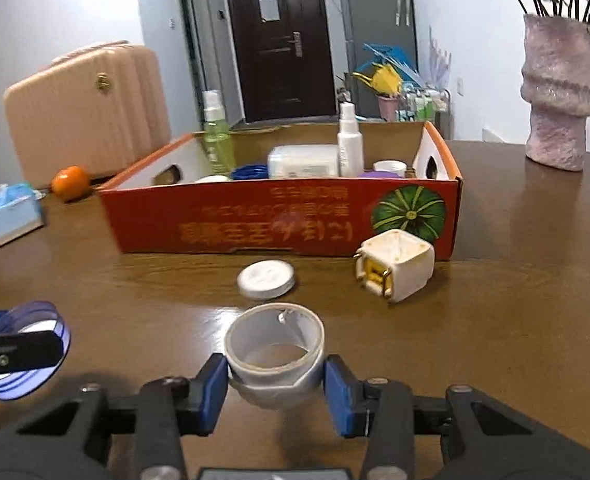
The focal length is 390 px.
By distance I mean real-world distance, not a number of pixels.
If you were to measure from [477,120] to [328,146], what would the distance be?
131.0cm

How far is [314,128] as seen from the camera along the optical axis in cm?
48.8

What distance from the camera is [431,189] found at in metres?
0.271

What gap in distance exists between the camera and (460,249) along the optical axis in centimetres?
31.5

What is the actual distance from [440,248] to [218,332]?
0.182m

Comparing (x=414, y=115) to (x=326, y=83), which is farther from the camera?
(x=326, y=83)

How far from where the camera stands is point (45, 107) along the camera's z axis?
55.5 centimetres

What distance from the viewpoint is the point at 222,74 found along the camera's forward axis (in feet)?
13.422

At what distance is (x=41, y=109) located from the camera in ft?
1.827

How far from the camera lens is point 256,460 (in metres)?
0.163

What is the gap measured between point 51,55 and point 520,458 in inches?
137.99

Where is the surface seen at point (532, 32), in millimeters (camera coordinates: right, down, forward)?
(356, -316, 434)

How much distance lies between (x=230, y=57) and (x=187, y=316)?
15.486ft

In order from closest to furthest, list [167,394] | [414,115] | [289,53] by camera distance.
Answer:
[167,394] → [414,115] → [289,53]

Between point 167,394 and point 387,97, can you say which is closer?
point 167,394

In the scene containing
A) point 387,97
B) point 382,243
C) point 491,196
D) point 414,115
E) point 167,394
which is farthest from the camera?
point 387,97

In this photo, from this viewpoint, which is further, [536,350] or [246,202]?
[246,202]

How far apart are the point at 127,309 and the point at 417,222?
23.7 cm

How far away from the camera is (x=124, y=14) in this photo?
2.291 m

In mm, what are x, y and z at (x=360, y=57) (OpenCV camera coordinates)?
(513, -1420, 2740)

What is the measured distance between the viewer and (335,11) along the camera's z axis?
401.8 cm

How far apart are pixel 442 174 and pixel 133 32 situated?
283.8 cm

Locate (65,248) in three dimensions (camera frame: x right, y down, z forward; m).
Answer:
(-0.273, 0.005, 0.403)
